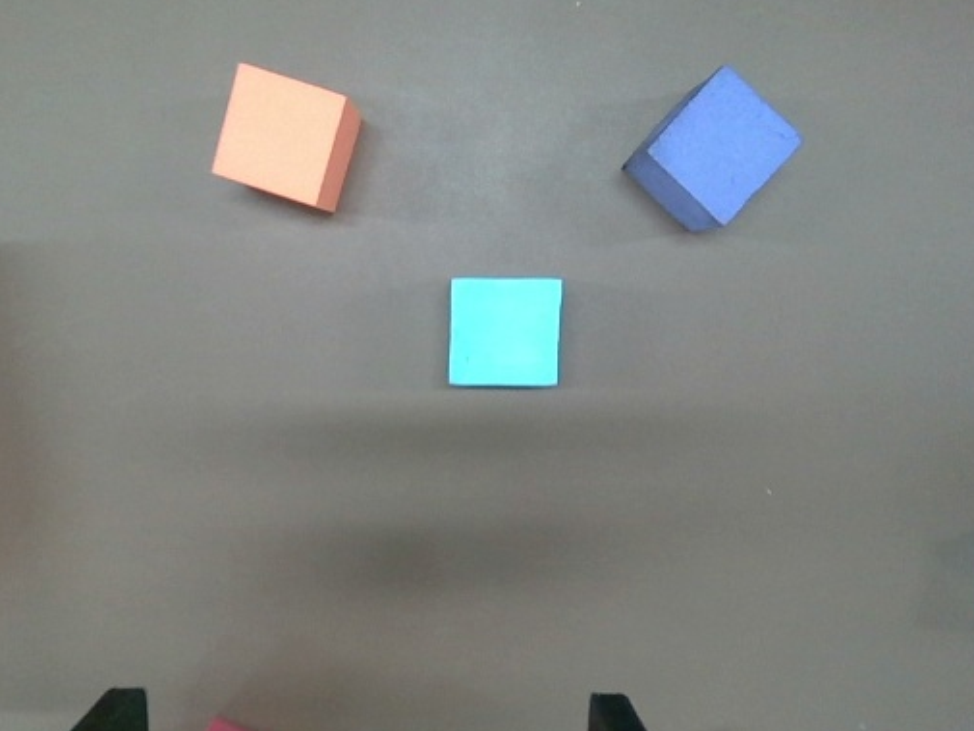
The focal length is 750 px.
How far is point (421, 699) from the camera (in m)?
0.53
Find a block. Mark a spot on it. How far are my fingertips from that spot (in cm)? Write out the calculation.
Where the fingertips would meet: pixel (371, 709), depth: about 16.4 cm
Block: pixel (718, 147), depth: about 39.1 cm
Forward = object depth - fingertip depth = 39.1 - 16.4 = 22.7 cm
Right of the fingertips: about 16.8 cm
Down from the fingertips: about -20.9 cm
Distance = sqrt(forward^2 + right^2 + down^2) = sqrt(22.7^2 + 16.8^2 + (-20.9)^2) = 35.1 cm
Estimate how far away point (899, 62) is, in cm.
43.4
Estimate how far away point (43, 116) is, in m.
0.46
